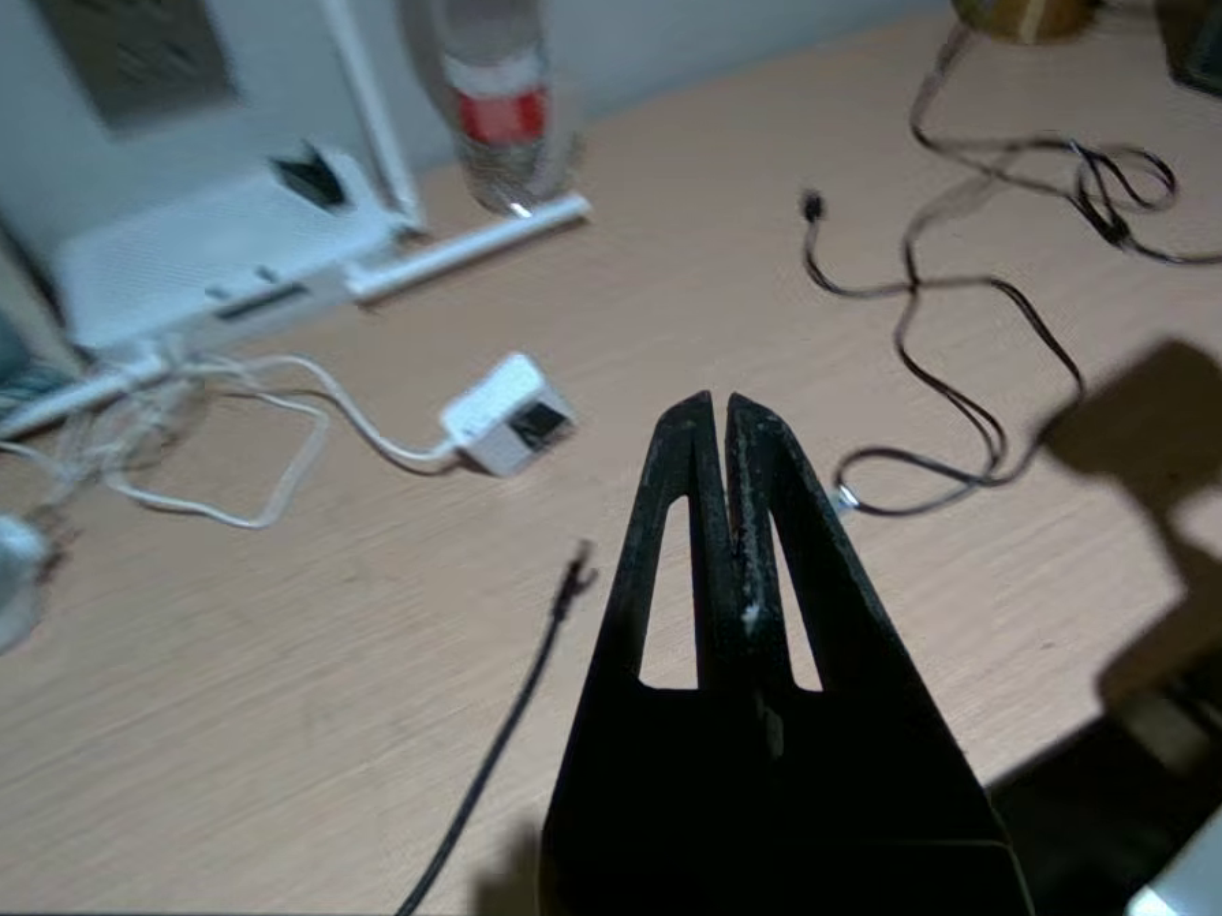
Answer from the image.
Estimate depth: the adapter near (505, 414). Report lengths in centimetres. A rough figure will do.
48 centimetres
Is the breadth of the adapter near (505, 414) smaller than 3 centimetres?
Nope
